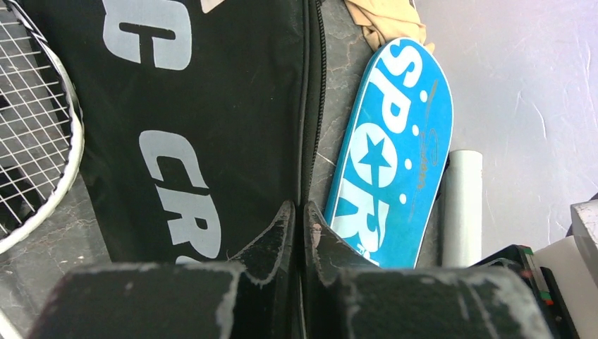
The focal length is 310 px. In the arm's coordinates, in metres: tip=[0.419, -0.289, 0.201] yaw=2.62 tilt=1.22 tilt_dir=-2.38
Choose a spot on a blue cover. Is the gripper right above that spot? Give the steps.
Blue cover: pixel (399, 128)
Spot straight below the gripper: (184, 227)
Error right in the picture: about 0.322 m
Error up in the picture: about 0.168 m
Picture right, in the arm's axes = (cos(yaw), sin(yaw)) = (cos(2.62), sin(2.62)) = (-0.867, 0.498)
Picture up, in the arm's axes = (-sin(yaw), cos(yaw)) = (-0.498, -0.867)
Move = error right * picture right + error up * picture up = 0.322 * (-0.867, 0.498) + 0.168 * (-0.498, -0.867) = (-0.363, 0.015) m
New position = tip + move = (0.419, -0.289) + (-0.363, 0.015) = (0.056, -0.274) m
Length of the move = sqrt((-0.363)^2 + 0.015^2) = 0.363 m
Lined up (within 0.02 m)? 0.363 >= 0.02, so no
